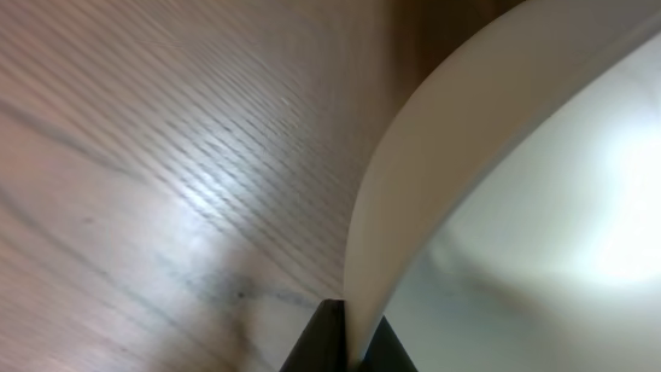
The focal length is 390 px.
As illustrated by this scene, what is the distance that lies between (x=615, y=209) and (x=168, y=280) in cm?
23.2

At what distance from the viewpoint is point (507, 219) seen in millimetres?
148

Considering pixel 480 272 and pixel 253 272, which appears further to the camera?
pixel 253 272

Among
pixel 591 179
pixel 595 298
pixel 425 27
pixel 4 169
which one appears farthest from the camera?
pixel 4 169

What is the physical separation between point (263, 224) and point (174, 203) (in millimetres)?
50

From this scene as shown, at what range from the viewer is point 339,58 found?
0.628 feet

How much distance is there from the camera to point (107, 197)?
0.716 feet

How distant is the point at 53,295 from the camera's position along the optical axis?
0.242 m

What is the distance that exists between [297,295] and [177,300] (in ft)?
0.241

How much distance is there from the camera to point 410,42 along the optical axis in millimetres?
189

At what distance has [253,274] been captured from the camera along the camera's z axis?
0.777 ft

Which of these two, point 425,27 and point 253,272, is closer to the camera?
point 425,27

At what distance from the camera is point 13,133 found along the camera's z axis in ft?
0.674

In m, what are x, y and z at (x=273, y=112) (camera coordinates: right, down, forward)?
(-0.029, -0.037, 0.201)

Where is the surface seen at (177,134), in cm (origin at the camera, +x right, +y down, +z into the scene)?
(-7.9, -2.7, 20.5)

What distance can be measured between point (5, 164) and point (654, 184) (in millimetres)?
304

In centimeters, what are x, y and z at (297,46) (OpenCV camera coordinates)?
(-1.6, -6.8, 18.9)

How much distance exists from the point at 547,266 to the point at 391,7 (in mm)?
135

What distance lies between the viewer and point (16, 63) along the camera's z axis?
0.632 feet

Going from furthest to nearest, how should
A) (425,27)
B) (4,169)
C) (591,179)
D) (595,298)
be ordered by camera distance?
(4,169) → (425,27) → (595,298) → (591,179)

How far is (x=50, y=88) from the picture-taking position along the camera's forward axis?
197 mm
